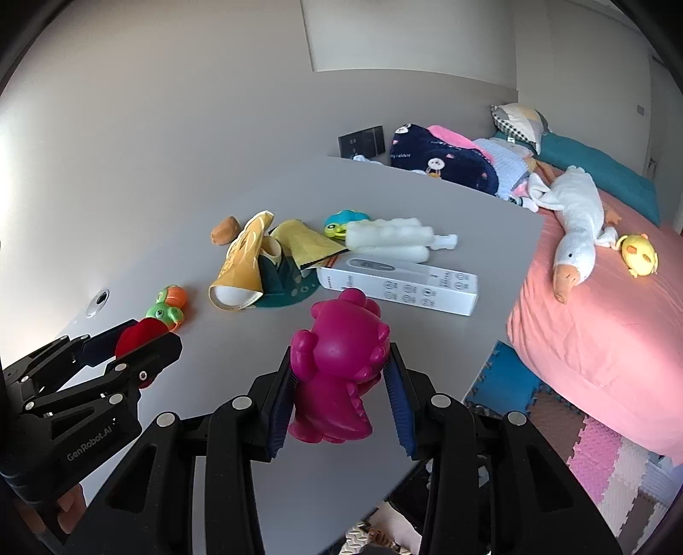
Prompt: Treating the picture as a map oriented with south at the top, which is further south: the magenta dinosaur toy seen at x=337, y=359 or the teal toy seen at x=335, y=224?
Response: the teal toy

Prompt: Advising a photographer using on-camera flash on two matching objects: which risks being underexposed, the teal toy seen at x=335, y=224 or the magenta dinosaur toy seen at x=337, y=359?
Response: the teal toy

